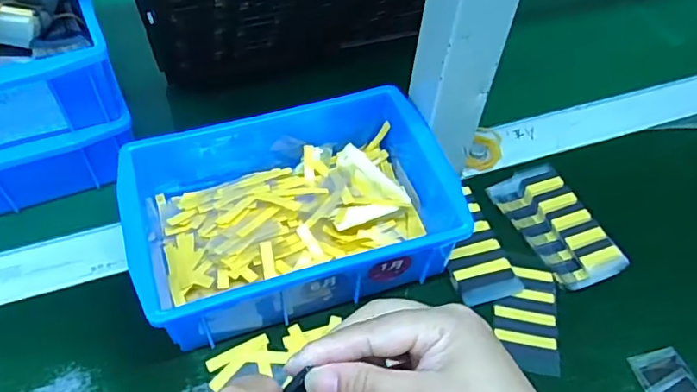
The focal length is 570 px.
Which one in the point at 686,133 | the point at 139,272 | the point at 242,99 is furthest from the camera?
the point at 242,99

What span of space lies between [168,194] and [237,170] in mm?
53

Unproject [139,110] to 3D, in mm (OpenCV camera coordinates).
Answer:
(-202, -82, 547)

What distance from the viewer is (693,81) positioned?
20.97 inches

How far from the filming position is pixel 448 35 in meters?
0.331

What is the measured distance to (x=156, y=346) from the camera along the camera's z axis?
35.2 cm

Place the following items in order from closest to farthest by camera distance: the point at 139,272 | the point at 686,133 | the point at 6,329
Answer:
the point at 139,272, the point at 6,329, the point at 686,133

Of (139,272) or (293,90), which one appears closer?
(139,272)

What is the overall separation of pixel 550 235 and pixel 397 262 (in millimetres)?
127

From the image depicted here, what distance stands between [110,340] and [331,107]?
0.216m

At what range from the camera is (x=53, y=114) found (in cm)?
36.5

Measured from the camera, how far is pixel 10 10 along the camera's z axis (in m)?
0.355

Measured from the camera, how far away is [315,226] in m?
0.382

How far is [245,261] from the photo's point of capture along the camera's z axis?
1.192 feet

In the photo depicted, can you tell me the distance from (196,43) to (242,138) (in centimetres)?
9.2

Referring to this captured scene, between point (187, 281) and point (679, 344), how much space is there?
0.326 metres

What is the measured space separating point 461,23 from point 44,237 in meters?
0.352

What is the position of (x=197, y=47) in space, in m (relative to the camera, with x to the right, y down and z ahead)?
(-0.122, -0.120, 0.456)

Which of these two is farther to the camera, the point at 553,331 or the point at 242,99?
the point at 242,99

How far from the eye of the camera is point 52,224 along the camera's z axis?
0.447 meters

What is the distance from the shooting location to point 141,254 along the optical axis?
322 mm

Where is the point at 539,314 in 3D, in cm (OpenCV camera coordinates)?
(12.8, 8.0, 38.1)

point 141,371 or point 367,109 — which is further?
point 367,109
